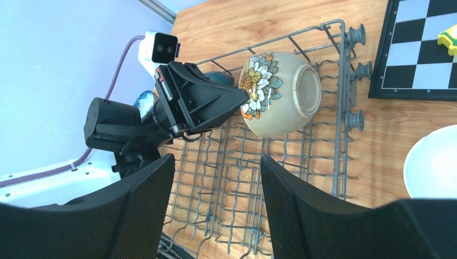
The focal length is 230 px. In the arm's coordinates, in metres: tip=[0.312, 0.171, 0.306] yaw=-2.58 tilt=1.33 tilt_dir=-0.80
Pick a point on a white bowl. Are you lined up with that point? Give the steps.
White bowl: pixel (430, 162)
Where the gripper would land if it went straight down: (343, 196)
Offset right in the picture ≈ 0.113 m
Offset up in the picture ≈ 0.027 m
Picture right, in the arm's axes = (cos(yaw), sin(yaw)) = (cos(-2.58), sin(-2.58)) = (-0.846, -0.533)
Picture up, in the arm's axes = (-sin(yaw), cos(yaw)) = (0.533, -0.846)
Move = offset right * picture right + offset up * picture up = 0.113 * (-0.846, -0.533) + 0.027 * (0.533, -0.846) = (-0.081, -0.083) m
Goal = tip + move = (0.312, 0.171) + (-0.081, -0.083) = (0.231, 0.088) m
Distance to move = sqrt((-0.081)^2 + (-0.083)^2) = 0.116 m
Lined up (within 0.02 m)? 0.116 >= 0.02, so no
